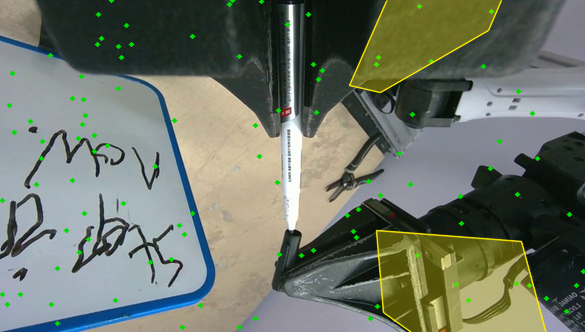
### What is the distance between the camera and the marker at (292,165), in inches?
5.9 in

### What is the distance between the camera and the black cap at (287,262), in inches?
7.3 in

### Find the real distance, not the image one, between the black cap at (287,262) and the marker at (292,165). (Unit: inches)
2.8 in

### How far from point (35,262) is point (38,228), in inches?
0.7 in

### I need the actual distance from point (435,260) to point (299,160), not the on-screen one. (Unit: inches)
4.1 in

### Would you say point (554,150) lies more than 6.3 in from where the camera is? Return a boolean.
true

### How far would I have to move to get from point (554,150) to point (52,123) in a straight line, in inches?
14.8 in

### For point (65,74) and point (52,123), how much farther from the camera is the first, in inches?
1.4 in

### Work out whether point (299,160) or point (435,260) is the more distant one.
point (435,260)

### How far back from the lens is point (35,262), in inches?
5.4 in

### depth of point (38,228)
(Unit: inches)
5.8 in

